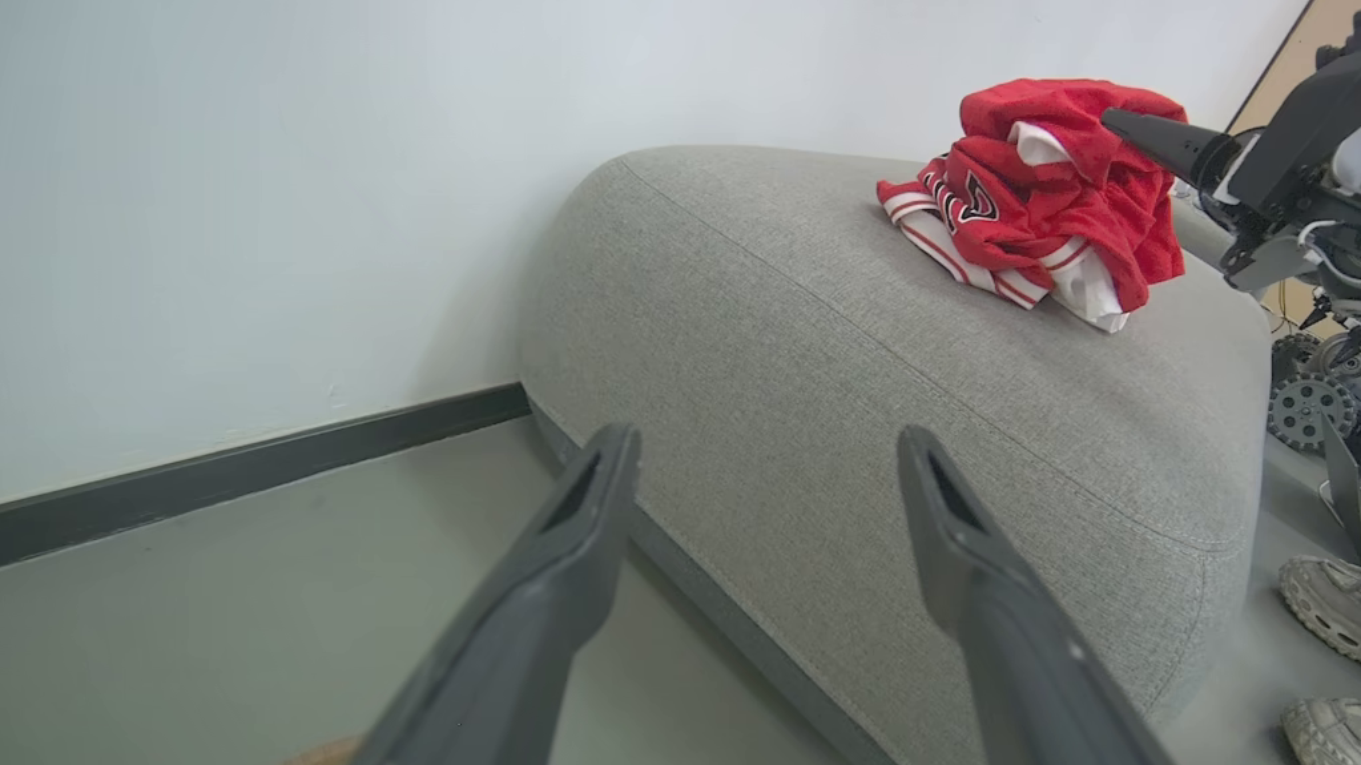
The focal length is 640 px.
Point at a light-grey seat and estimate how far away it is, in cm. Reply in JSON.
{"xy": [865, 354], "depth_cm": 38.5}
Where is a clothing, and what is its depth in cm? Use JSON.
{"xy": [1038, 201], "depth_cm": 42.2}
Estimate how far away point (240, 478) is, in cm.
48.6
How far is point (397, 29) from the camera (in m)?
0.392
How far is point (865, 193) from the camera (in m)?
0.523
